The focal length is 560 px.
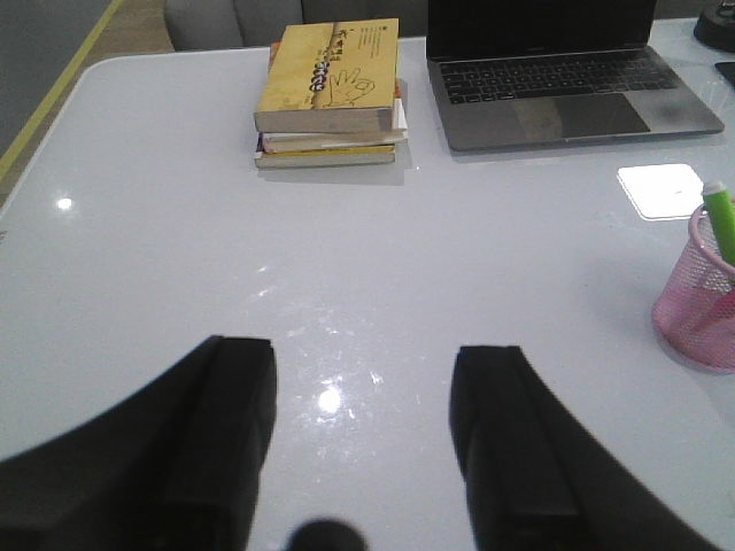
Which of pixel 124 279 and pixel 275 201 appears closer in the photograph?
pixel 124 279

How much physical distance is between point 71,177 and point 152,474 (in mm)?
629

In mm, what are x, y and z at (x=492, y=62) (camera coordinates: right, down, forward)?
(164, -248, 749)

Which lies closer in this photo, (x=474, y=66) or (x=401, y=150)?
(x=401, y=150)

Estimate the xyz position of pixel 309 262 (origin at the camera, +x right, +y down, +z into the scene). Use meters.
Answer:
(-0.054, 0.011, 0.513)

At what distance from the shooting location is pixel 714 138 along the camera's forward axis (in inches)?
24.48

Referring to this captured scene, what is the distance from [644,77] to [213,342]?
73.7 centimetres

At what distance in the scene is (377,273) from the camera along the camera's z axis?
0.499 metres

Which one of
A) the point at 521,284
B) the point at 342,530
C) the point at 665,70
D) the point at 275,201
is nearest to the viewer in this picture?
the point at 342,530

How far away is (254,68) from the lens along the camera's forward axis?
2.568 ft

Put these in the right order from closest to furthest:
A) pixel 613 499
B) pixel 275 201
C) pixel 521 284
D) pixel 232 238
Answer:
pixel 613 499
pixel 521 284
pixel 232 238
pixel 275 201

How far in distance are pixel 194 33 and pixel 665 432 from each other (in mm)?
896

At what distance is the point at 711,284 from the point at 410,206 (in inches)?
10.65

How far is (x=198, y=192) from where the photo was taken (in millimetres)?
594

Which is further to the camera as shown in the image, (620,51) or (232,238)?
(620,51)

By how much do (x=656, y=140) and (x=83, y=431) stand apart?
2.187ft

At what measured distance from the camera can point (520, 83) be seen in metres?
0.707

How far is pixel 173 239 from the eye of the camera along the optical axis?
1.783ft

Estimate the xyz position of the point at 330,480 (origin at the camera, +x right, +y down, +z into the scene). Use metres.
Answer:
(-0.025, 0.151, 0.370)

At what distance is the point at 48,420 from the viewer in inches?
16.14

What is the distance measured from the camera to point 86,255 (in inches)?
20.91

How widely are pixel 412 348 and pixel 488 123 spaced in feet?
1.047

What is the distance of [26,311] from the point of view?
484 mm
